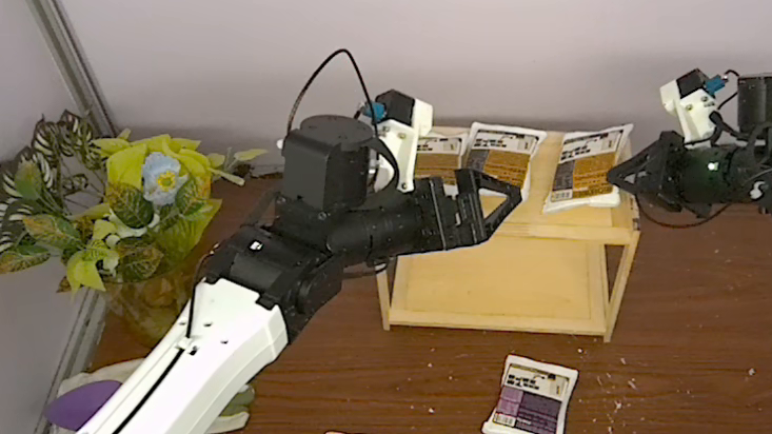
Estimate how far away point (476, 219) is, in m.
0.651
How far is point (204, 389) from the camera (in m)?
0.486
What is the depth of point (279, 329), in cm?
53.8
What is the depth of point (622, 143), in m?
0.887
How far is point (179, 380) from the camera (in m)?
0.487
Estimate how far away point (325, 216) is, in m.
0.577
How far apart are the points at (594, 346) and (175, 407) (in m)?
0.674
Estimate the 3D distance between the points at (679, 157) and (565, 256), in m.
0.355
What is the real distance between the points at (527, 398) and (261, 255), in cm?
51.1
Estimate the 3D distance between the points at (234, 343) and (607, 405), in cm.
60.1
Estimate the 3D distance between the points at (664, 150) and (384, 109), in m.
0.284
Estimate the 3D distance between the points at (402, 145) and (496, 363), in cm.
42.6
